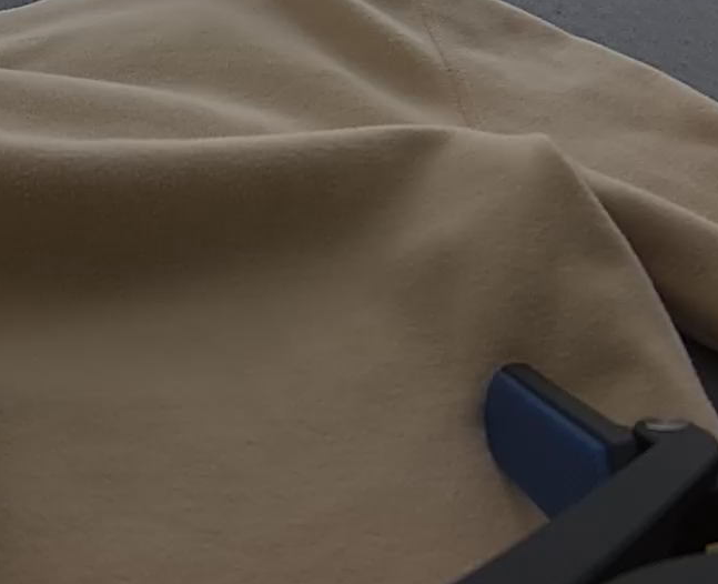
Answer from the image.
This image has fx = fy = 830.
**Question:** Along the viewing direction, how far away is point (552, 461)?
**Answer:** 11.7cm.

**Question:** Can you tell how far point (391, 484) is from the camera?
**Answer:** 13.5cm.

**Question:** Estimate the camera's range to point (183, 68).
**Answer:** 20.1cm.

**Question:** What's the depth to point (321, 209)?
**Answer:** 15.9cm.

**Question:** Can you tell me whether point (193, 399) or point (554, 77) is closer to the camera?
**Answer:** Point (193, 399).

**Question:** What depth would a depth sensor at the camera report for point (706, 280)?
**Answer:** 17.4cm.

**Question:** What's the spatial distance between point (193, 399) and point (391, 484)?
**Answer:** 3.7cm.

